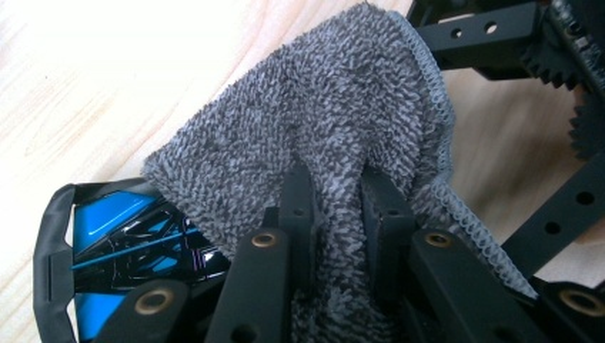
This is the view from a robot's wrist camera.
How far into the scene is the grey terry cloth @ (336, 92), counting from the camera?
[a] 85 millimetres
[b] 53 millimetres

a

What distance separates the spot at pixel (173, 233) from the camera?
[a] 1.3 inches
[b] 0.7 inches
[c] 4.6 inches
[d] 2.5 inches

c

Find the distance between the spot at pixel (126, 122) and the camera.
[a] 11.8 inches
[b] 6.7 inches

b

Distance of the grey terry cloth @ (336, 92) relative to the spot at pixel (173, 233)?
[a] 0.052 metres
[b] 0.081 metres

b

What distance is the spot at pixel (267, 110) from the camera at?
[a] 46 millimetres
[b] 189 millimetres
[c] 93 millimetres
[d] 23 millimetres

c

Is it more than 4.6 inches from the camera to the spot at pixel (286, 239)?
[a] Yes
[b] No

b

